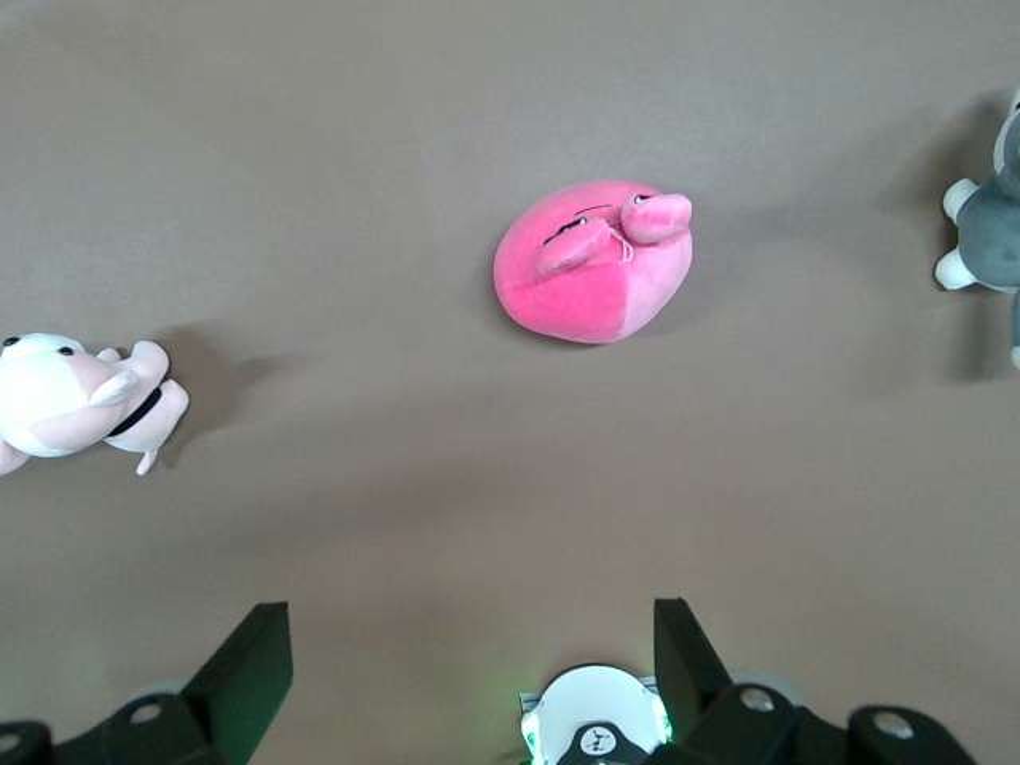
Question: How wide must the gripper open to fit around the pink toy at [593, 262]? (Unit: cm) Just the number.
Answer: 18.3

